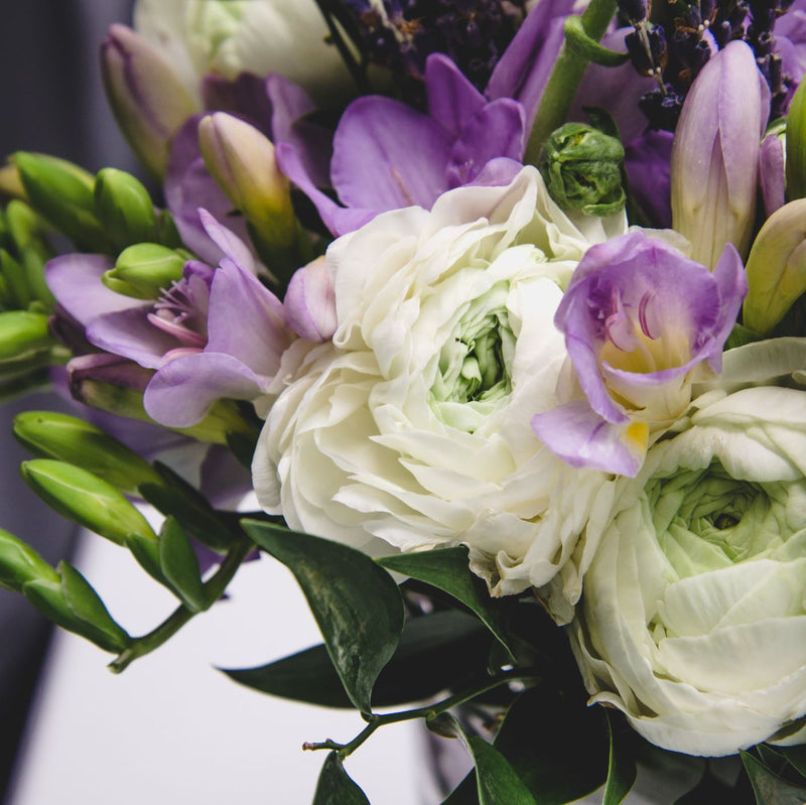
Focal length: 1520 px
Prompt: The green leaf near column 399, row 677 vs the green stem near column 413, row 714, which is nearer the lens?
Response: Pretty sure it's the green stem.

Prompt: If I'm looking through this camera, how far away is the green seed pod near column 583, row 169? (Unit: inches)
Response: 10.2 in.

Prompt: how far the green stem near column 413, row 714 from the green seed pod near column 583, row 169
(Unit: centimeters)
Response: The distance is about 9.9 cm.

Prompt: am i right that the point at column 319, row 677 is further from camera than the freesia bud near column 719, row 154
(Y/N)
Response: Y

